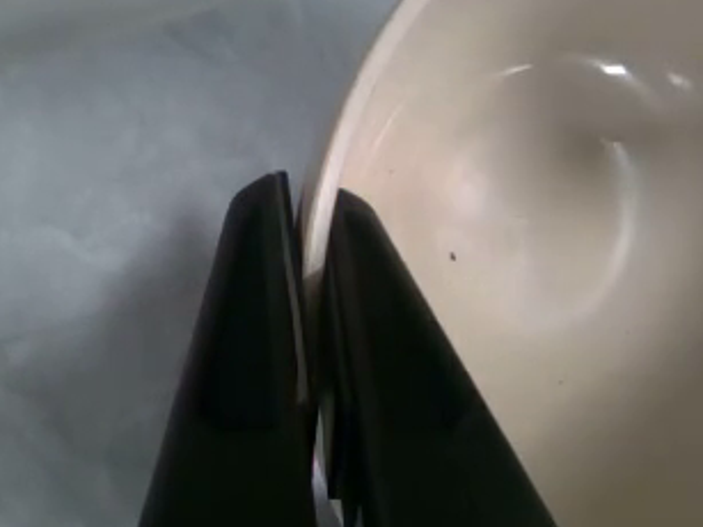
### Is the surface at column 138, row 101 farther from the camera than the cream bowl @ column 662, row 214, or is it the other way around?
The surface at column 138, row 101 is further away.

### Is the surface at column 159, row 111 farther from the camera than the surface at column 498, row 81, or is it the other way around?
The surface at column 159, row 111 is further away.

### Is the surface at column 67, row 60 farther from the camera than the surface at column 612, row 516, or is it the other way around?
The surface at column 67, row 60 is further away.

